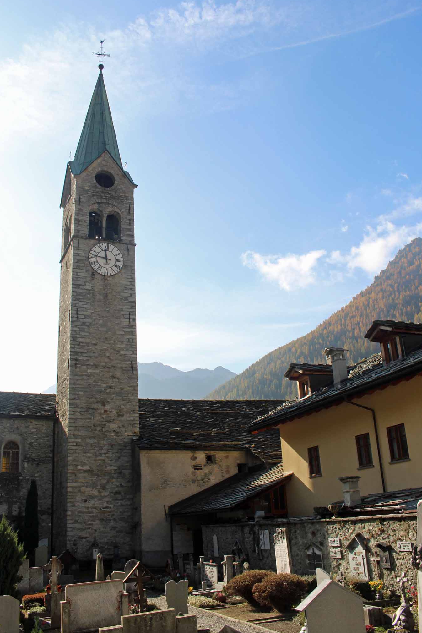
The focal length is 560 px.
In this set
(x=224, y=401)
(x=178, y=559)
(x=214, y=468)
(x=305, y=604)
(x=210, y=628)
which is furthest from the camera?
(x=224, y=401)

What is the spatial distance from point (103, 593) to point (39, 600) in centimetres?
568

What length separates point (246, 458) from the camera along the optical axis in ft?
97.3

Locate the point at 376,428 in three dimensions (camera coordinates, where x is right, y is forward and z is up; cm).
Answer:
(548, 1867, -369)

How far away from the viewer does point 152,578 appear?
2122 centimetres

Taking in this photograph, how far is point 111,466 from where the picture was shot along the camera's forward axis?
91.9 feet

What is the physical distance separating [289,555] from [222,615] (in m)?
3.45

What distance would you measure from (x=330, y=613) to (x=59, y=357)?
26475 millimetres

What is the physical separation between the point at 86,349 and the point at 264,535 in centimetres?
1469

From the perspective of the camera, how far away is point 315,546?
52.4 ft

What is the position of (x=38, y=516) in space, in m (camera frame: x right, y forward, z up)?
(-8.66, 28.35, -10.00)

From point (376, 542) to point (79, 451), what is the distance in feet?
57.3

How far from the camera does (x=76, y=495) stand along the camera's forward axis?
87.8 feet

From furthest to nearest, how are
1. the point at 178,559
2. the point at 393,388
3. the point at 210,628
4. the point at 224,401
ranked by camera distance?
1. the point at 224,401
2. the point at 178,559
3. the point at 393,388
4. the point at 210,628

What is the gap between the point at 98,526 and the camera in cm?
2683

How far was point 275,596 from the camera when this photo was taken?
14.1 meters

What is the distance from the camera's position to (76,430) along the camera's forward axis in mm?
27913

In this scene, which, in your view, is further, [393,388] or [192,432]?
[192,432]

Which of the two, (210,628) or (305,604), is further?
(210,628)

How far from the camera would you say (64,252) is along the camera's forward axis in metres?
33.9

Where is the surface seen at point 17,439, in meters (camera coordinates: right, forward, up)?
(-10.07, 29.33, -6.38)

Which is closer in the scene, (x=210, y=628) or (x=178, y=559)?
(x=210, y=628)

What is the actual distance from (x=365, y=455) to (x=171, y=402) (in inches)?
666
